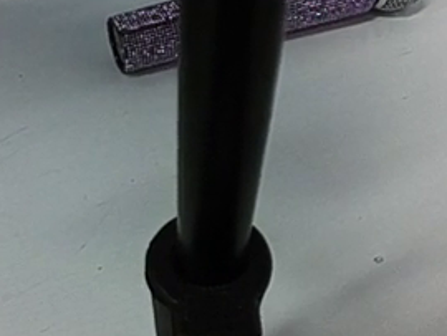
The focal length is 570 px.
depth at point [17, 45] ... 36.5 cm
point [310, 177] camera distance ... 30.6 cm
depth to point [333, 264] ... 27.2 cm
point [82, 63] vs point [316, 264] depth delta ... 8.3 cm
